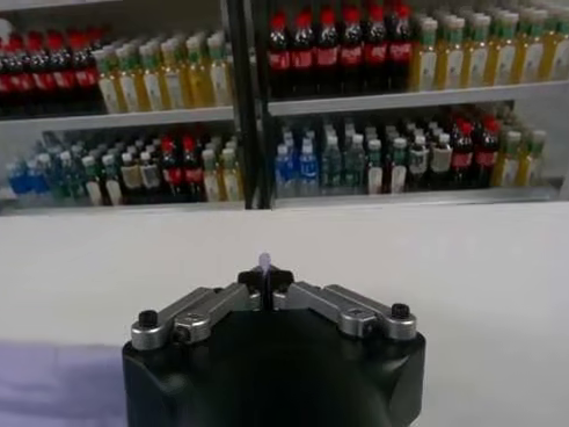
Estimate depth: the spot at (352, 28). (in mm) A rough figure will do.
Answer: 1122 mm.
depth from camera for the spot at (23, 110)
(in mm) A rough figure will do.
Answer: 1262 mm.
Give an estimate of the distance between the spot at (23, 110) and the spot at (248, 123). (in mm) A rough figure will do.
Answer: 778 mm.
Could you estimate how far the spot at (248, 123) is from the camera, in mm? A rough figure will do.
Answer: 1157 mm.
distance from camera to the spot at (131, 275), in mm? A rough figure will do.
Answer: 374 mm.
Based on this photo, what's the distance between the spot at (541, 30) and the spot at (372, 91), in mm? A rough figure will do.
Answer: 478 mm.
